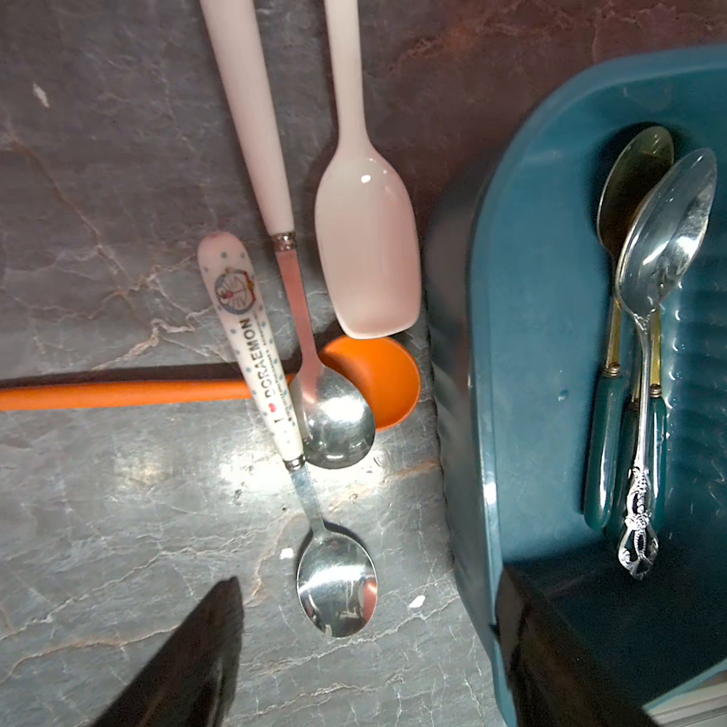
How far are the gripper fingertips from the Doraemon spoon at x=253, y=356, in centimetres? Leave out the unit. 8.0
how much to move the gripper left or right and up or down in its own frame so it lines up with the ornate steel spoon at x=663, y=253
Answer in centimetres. right: 12.9; up: 4.7
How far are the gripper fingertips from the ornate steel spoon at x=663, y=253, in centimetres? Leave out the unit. 18.3
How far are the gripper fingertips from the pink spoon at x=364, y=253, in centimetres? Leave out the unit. 10.4
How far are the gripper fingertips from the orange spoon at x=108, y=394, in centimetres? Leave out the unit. 11.4
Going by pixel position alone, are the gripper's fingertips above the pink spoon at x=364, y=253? no
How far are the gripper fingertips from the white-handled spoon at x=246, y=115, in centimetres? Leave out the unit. 13.6
